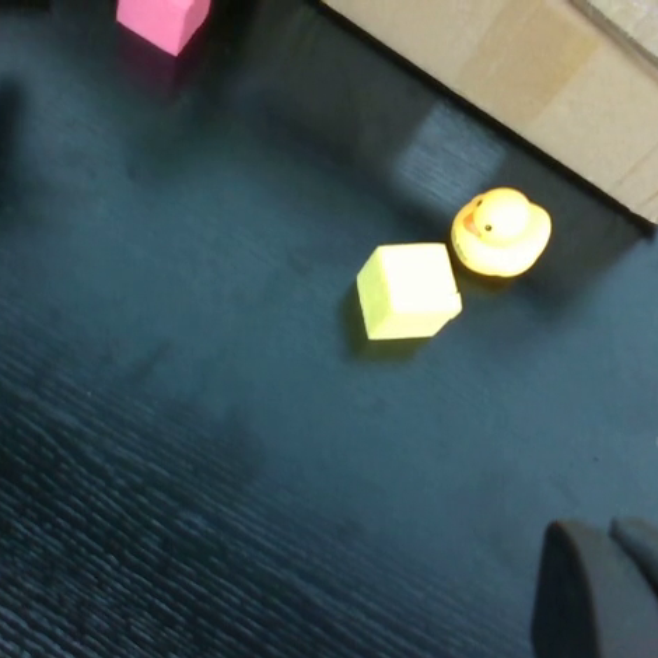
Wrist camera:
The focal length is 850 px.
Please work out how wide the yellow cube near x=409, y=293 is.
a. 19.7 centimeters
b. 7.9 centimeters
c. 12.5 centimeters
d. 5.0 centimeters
d. 5.0 centimeters
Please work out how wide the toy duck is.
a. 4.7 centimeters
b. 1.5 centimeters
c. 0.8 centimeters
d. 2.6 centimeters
a. 4.7 centimeters
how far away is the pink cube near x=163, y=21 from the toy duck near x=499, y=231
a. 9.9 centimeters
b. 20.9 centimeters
b. 20.9 centimeters
